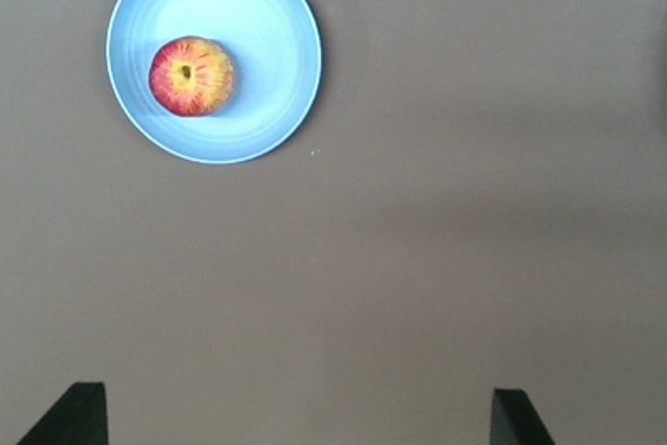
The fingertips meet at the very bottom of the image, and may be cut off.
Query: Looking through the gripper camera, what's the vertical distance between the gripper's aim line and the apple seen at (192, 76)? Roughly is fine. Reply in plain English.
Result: You need 117 millimeters up.
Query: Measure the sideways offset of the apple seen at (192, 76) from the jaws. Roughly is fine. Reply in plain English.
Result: Just about 120 millimeters left.
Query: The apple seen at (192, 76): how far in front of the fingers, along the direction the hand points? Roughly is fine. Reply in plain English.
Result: 412 millimeters along the approach axis.
